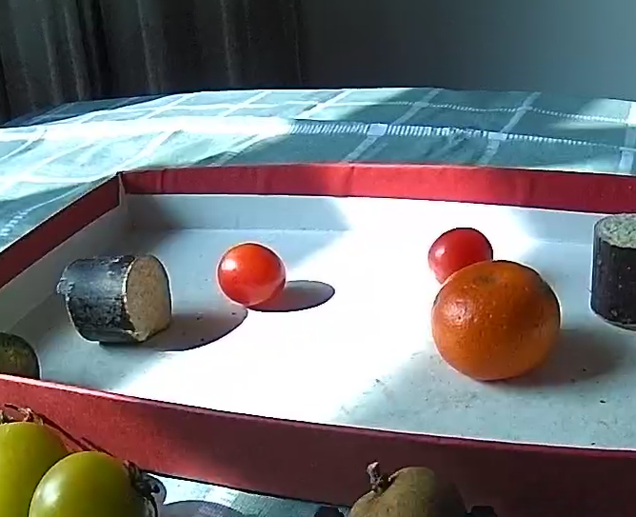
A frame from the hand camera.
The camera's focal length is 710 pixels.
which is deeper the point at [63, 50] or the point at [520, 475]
The point at [63, 50].
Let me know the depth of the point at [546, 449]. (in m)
0.153m.
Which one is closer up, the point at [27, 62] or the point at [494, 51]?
The point at [27, 62].
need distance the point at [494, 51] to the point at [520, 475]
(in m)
1.108m.
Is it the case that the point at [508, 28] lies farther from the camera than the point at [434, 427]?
Yes.
